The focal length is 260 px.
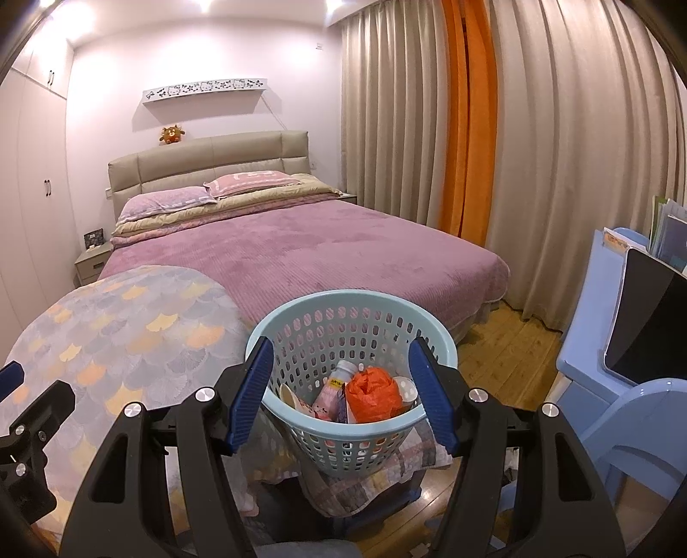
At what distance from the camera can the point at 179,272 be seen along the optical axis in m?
0.467

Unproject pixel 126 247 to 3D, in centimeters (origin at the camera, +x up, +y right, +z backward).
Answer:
(19.5, -134.0, -120.9)

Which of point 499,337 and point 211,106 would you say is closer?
point 499,337

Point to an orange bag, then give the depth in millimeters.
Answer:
[372, 394], 345 millimeters

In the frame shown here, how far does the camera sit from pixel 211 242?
120.6cm

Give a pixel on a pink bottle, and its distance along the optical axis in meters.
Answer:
[330, 394], 0.427 meters

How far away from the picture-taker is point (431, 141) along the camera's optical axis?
5.679 feet

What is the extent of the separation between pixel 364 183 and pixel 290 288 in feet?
6.722

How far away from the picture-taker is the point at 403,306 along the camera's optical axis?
0.414 metres

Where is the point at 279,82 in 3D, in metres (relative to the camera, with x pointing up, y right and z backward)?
(1.973, -0.650, -2.053)

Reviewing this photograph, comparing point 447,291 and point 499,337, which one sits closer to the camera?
point 447,291

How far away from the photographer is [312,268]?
92.7cm

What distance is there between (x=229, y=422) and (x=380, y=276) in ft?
2.690

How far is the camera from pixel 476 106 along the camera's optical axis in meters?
1.341

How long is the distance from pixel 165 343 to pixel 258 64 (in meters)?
2.735

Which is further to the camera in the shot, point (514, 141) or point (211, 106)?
point (211, 106)

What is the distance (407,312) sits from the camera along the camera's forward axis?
1.346 feet

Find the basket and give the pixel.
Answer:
[351,368]

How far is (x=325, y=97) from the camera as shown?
2381mm

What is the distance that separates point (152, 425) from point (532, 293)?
183.2 cm
